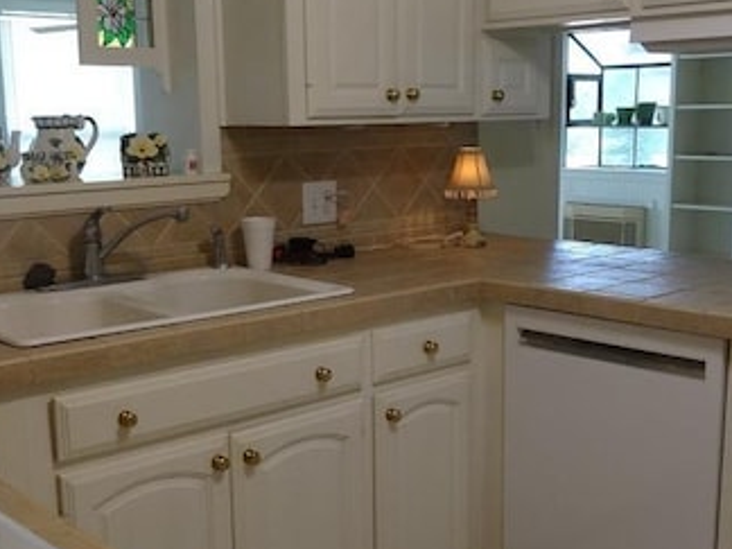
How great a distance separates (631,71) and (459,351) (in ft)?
12.6

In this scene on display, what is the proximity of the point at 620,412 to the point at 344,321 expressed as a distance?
0.66 m

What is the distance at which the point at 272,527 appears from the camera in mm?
2137

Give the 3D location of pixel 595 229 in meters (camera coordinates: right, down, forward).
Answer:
(1.38, -0.27, 6.05)

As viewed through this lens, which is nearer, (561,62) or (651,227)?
(561,62)

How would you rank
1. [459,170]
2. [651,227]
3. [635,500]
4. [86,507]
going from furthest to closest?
[651,227]
[459,170]
[635,500]
[86,507]

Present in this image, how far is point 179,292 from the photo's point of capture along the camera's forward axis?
2465mm

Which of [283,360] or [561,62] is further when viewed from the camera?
[561,62]

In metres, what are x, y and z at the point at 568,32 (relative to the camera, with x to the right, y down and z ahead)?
(0.60, -0.72, 3.05)

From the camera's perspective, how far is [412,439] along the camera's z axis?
2.40 m

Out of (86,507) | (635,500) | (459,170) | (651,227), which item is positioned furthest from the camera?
(651,227)

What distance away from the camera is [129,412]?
186 cm

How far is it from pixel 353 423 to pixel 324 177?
0.86 m

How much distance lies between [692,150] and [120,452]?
4.32m

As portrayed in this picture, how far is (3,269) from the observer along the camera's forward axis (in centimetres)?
228

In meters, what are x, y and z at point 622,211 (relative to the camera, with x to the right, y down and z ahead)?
(1.48, -0.36, 5.82)

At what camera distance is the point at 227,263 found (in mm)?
2602

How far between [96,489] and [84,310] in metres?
0.58

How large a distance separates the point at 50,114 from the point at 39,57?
646mm

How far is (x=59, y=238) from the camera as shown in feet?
7.78

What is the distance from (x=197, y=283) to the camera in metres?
2.49

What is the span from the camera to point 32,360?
67.4 inches

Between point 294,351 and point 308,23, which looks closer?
point 294,351
